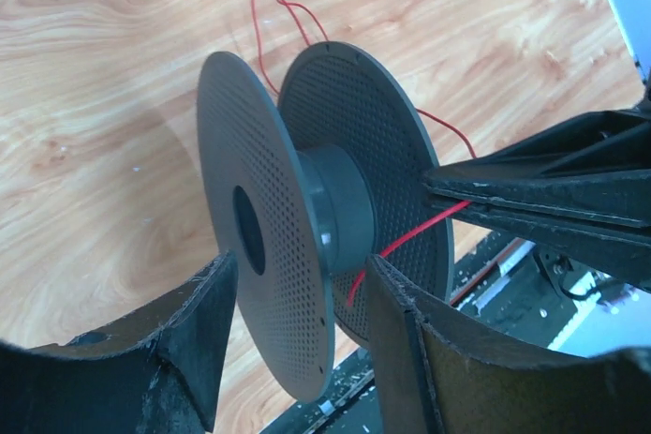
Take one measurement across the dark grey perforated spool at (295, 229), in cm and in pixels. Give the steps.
Actual span ≈ 12.4 cm
Endpoints: (262, 87), (329, 375)
Span in the image = sqrt((329 - 262)^2 + (375 - 87)^2) = 296 px
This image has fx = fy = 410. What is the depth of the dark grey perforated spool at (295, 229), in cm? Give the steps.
Distance from the camera = focal length * actual span / span in the image = 410 * 12.4 / 296 = 17.2 cm
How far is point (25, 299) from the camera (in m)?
0.28
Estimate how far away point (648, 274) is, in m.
0.12
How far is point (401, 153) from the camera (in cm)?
18.8
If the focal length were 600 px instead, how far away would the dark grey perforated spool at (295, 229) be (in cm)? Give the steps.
Distance from the camera = focal length * actual span / span in the image = 600 * 12.4 / 296 = 25.1 cm
